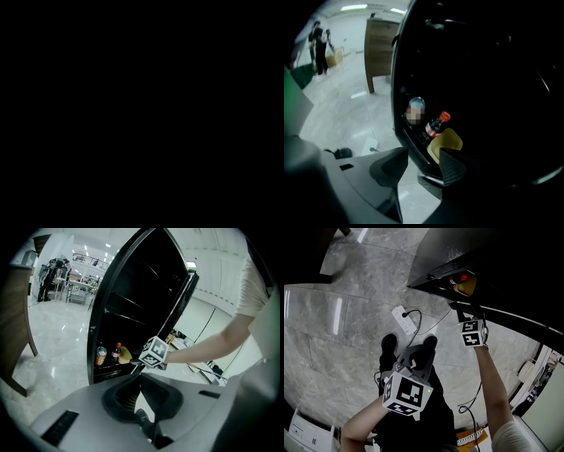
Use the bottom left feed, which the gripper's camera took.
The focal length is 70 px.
(1) Work out how far the surface at column 198, row 317 is from the camera's viewpoint. In meters, please. Leave out the unit.
Solution: 2.29
(2) Camera-wise, the surface at column 94, row 319 or the surface at column 173, row 340, which is closer?
Solution: surface at column 94, row 319
(3) How far does the surface at column 199, row 335 lie from the point of view of this shot in meters? Leave out the unit.
Solution: 2.27
